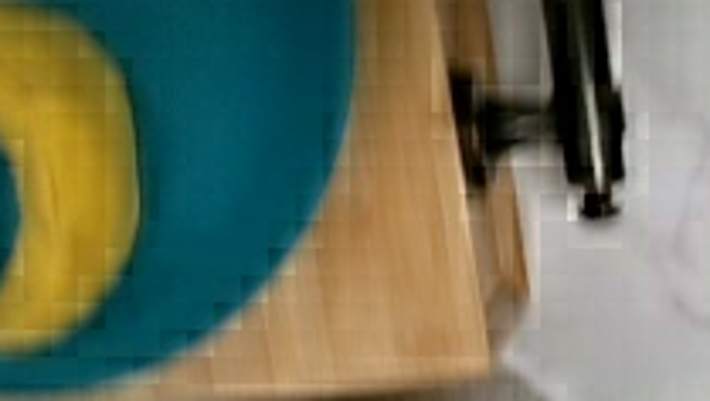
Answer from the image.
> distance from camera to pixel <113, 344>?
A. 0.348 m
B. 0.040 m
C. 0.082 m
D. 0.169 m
A
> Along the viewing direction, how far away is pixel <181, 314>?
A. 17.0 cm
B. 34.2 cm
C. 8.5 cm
B
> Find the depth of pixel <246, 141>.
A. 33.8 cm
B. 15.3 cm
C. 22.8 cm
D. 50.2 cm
A
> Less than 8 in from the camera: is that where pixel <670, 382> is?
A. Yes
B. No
B
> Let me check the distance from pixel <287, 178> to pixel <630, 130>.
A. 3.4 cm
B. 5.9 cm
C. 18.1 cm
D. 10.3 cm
C
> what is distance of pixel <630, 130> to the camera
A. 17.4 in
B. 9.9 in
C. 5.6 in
A
